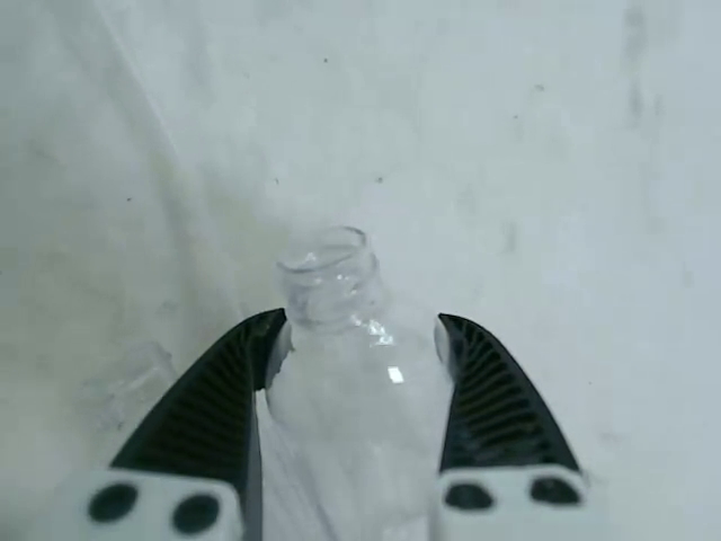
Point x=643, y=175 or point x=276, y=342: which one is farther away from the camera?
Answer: point x=643, y=175
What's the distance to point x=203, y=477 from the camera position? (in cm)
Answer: 8.2
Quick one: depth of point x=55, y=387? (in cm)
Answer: 14.7
